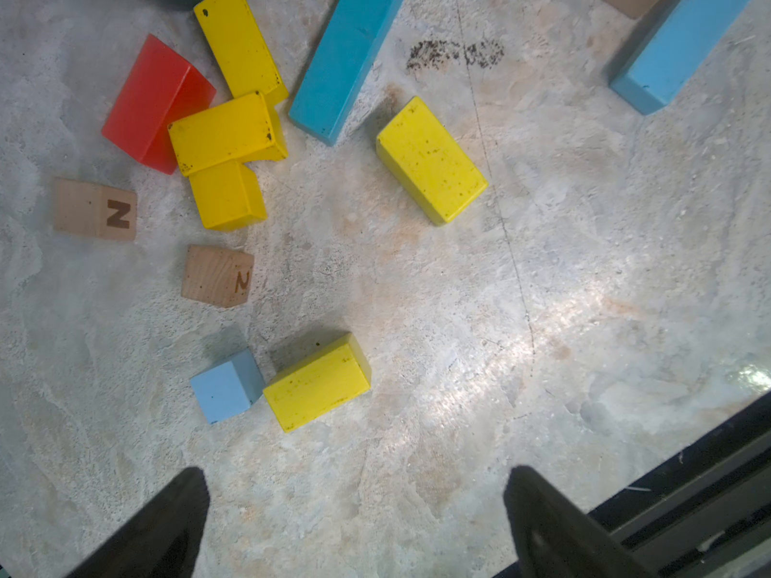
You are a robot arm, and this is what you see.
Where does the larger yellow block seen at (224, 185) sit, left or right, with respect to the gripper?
left
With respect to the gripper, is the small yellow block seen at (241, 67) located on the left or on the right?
left
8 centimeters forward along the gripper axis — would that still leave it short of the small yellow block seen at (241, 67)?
yes
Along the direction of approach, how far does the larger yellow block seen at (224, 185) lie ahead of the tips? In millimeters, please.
roughly 124 millimeters
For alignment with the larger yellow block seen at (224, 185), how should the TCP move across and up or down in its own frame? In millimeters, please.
left 73 millimeters; up 56 millimeters
